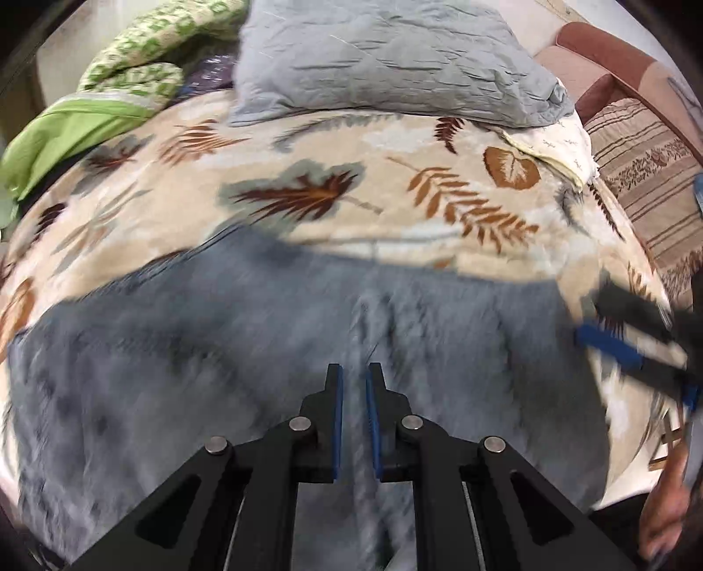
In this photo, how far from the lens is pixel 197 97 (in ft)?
1.143

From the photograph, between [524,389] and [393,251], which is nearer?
[524,389]

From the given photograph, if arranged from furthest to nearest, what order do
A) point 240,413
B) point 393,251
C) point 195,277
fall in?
point 393,251 > point 195,277 > point 240,413

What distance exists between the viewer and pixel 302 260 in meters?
0.180

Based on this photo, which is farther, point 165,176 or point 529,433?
point 165,176

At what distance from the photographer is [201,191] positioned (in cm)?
23.2

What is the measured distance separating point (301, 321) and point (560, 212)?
0.335 meters

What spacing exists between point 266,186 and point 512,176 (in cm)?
33.5

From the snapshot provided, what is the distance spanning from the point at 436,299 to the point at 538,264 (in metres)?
0.137

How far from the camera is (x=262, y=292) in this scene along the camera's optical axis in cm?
15.7

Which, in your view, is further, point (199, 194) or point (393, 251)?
point (199, 194)

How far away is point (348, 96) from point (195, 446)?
45.7cm

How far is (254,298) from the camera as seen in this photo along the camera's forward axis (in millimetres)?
155

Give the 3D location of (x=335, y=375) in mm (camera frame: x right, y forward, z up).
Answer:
(-6, 105, -29)

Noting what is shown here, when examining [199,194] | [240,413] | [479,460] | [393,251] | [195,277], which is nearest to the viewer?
[479,460]

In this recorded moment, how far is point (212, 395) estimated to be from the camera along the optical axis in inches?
4.91

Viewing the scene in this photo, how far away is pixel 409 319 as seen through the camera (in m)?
0.164

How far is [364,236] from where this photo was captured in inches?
8.23

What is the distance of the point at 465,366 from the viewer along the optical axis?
0.485 ft

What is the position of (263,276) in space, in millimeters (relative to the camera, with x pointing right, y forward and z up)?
(-54, 161, 16)

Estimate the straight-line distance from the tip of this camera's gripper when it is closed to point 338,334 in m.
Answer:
0.031

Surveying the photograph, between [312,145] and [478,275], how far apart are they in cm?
24.6

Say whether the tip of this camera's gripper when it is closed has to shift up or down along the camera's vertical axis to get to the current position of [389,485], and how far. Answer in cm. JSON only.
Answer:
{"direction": "down", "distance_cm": 5.7}

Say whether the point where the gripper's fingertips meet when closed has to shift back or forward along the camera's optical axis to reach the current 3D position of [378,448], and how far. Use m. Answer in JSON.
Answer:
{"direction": "back", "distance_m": 0.059}

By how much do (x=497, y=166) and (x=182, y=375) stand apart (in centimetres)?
43.5

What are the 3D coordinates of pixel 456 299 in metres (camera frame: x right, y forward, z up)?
(0.073, 0.174, 0.002)

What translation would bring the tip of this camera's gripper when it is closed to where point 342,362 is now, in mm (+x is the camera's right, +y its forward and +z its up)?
(-4, 16, 2)
